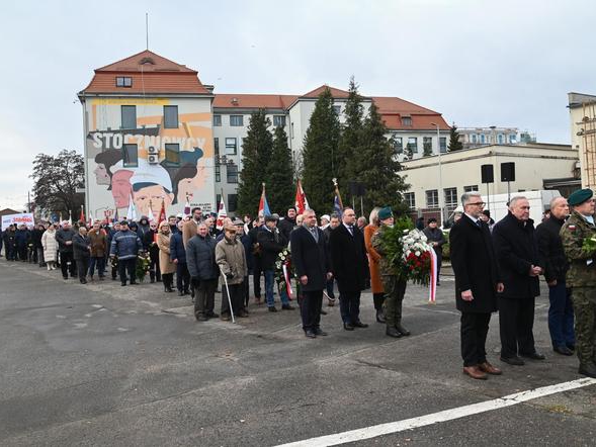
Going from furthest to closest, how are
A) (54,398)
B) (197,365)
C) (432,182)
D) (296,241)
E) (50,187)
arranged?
(50,187)
(432,182)
(296,241)
(197,365)
(54,398)

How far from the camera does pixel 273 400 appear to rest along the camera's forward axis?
19.5 feet

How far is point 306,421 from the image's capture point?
17.4ft

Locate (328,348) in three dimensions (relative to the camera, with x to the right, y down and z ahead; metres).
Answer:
(0.43, 1.78, 8.35)

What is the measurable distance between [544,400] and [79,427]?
4.37m

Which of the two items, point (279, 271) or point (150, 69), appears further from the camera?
point (150, 69)

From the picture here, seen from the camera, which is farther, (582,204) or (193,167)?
(193,167)

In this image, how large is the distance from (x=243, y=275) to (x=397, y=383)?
5.33 meters

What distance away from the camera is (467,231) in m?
6.72

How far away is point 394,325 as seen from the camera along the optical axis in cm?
891

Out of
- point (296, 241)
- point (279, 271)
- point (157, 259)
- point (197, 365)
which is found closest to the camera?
point (197, 365)

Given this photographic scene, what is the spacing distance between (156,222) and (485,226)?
13870 mm

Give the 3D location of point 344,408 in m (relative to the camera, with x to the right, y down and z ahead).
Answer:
(0.44, 1.77, 5.62)

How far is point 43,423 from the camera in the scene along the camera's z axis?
5.59 metres

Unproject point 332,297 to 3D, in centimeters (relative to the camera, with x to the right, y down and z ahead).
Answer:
(73, 159, 1250)

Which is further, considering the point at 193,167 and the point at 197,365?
the point at 193,167

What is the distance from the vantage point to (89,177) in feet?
173

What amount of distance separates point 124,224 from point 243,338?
9.02m

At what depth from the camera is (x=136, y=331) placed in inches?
410

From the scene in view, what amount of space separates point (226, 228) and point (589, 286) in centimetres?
645

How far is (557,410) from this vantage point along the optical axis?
5.29 m

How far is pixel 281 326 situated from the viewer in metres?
10.3

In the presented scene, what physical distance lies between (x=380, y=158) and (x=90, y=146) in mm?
26811
